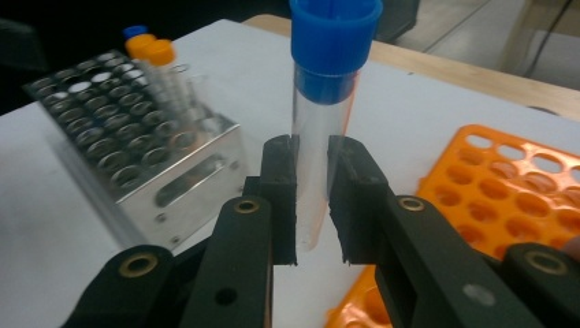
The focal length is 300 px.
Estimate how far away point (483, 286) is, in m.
0.05
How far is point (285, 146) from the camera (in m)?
0.10
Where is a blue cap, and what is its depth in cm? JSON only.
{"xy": [333, 23], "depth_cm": 4.9}
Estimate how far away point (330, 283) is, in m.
0.21
